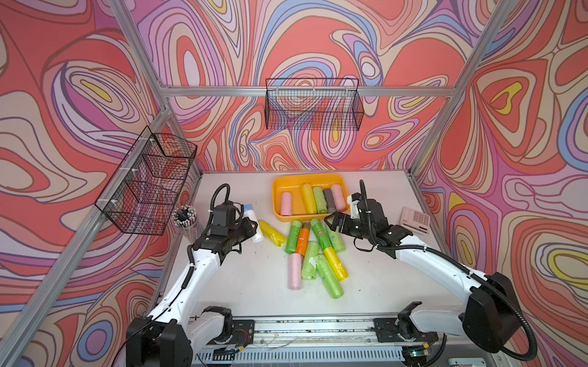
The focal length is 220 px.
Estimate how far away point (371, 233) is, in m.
0.619
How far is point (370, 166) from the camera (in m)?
1.255
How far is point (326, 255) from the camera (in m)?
0.889
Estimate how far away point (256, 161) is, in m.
1.207
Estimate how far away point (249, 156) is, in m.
1.184
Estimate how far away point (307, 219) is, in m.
0.983
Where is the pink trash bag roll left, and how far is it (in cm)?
(295, 260), 86.8 cm
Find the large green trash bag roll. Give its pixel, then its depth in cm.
(332, 284), 81.4 cm
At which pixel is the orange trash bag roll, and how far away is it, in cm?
(301, 248), 91.9 cm
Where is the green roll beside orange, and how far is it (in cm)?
(294, 234), 94.8 cm
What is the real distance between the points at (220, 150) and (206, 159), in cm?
10.5
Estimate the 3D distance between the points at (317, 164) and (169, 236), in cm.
79.8
